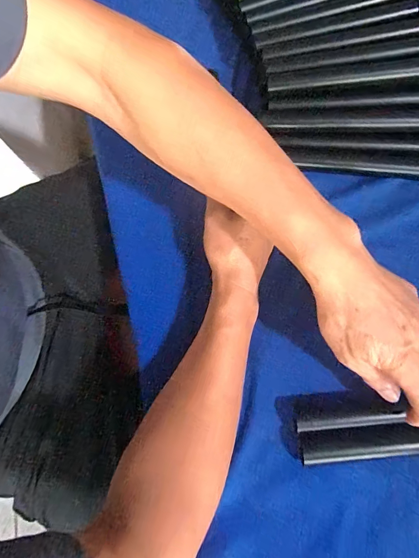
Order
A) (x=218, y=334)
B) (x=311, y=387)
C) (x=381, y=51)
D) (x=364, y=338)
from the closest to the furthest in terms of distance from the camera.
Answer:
(x=364, y=338) → (x=218, y=334) → (x=311, y=387) → (x=381, y=51)

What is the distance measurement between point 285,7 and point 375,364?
479 millimetres

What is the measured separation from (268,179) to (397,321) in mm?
143

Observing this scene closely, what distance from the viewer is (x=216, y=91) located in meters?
0.240

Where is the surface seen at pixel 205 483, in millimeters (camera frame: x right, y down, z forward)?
(-1, 155, 273)

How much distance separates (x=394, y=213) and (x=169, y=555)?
39.7 centimetres

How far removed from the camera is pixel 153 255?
0.451m

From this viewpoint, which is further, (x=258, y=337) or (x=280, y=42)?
(x=280, y=42)

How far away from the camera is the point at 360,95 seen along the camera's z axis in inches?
15.35

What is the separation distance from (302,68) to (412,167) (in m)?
0.183

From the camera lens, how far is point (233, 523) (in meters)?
0.321

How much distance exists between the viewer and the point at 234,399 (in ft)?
0.971

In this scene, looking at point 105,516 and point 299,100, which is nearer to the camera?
point 105,516

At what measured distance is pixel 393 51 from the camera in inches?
14.91

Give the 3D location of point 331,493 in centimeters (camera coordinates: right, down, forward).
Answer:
(11.2, 19.1, 31.0)

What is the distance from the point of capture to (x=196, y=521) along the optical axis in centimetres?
26.0

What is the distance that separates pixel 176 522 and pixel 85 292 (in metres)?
0.322

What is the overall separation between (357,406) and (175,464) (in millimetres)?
174

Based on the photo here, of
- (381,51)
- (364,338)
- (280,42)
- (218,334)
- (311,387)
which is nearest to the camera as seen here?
(364,338)

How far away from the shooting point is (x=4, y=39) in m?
0.194

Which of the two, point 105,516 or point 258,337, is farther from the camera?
point 258,337

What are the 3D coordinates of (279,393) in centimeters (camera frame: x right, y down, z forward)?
(7.3, 11.3, 34.6)

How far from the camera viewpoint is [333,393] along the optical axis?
0.335 m
